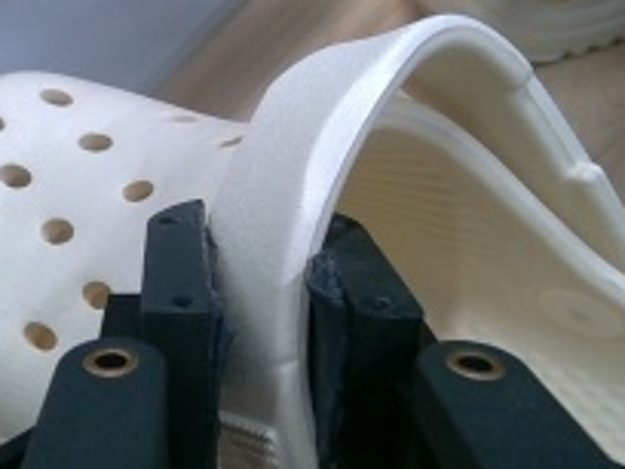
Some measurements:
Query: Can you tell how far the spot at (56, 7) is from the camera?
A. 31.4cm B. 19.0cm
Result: A
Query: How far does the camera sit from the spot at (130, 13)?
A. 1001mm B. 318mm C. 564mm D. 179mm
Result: B
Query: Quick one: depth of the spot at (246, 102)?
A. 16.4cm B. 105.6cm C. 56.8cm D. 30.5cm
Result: D
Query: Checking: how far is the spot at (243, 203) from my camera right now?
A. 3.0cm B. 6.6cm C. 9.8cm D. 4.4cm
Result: C
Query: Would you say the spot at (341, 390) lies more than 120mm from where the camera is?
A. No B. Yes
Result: A
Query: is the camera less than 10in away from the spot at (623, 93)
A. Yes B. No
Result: B
